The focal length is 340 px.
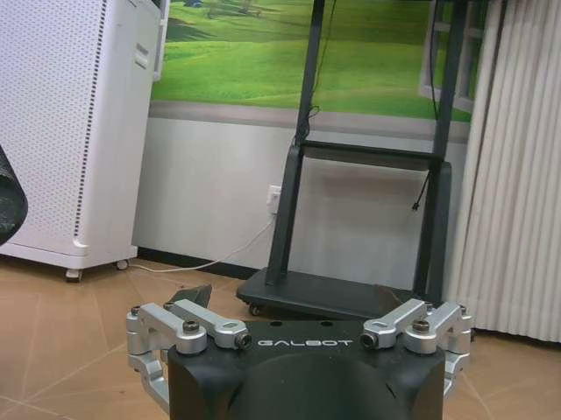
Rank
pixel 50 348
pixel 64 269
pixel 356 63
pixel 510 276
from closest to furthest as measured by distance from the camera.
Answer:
pixel 50 348
pixel 510 276
pixel 64 269
pixel 356 63

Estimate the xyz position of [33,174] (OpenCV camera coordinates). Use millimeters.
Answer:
(-807, -125, 1139)

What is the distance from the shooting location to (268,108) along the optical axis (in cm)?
149.4

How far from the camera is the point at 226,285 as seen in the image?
1380 millimetres

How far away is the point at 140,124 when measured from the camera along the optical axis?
1319mm

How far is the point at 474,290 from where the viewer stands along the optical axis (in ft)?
3.843

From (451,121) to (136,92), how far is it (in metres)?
1.211

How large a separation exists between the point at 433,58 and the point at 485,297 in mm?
923

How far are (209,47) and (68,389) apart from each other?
143.5 centimetres

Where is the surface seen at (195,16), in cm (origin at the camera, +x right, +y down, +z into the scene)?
(-36.8, -90.6, 157.1)

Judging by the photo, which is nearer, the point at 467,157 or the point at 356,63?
the point at 467,157

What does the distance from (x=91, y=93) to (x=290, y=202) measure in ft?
2.426

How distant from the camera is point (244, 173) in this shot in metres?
1.521

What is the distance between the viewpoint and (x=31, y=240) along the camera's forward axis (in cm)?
114.4

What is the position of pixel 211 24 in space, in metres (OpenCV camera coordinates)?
(-0.287, -0.854, 1.551)

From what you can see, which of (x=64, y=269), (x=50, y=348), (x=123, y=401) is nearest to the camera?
(x=123, y=401)

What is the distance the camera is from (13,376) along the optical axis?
61.2 cm

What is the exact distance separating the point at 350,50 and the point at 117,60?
2.945ft

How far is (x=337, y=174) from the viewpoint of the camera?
4.685 feet

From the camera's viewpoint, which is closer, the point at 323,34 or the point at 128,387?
the point at 128,387

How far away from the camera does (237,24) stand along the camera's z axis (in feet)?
4.999

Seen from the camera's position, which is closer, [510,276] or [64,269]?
[510,276]

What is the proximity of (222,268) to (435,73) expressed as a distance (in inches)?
47.03
